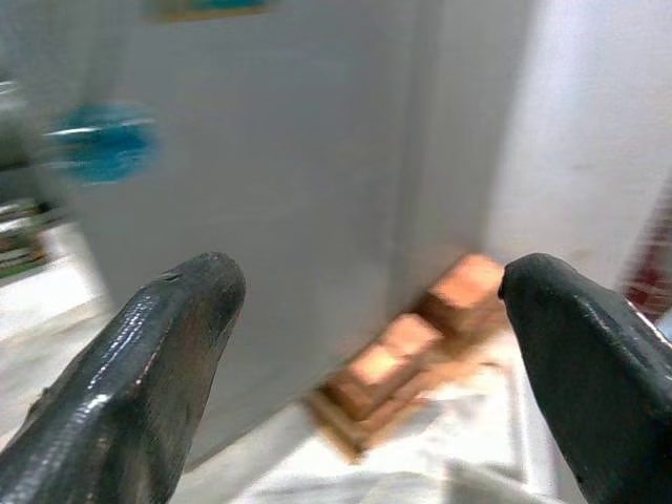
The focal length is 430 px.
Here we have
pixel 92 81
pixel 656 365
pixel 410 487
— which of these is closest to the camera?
pixel 656 365

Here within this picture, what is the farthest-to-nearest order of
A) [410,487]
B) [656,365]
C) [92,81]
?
[410,487] → [92,81] → [656,365]

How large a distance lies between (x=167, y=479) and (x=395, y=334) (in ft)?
2.62

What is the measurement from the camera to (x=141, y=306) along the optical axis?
0.228 feet

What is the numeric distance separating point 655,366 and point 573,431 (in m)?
0.02

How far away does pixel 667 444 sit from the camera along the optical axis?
0.06 metres

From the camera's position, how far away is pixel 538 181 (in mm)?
901

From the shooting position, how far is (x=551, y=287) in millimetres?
82

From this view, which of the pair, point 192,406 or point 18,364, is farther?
point 18,364

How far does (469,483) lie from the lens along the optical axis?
79.3cm

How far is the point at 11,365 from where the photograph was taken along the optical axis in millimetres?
1023

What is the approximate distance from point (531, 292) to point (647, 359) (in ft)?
0.09

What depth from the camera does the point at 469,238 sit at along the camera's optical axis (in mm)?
978

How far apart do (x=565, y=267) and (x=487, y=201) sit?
0.93m

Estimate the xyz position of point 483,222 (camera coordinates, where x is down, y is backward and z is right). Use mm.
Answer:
(-62, -1002, 350)

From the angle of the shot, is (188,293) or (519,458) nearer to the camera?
(188,293)

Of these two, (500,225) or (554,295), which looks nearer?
(554,295)

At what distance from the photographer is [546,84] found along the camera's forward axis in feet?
2.73

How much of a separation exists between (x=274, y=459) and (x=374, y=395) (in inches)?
9.76

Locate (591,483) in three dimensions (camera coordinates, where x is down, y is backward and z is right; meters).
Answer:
(0.039, -0.071, 0.043)

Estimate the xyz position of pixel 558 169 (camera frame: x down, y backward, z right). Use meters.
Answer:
(-0.162, -0.866, 0.457)

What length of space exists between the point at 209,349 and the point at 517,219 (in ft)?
3.25

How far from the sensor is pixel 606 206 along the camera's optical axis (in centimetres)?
83.1
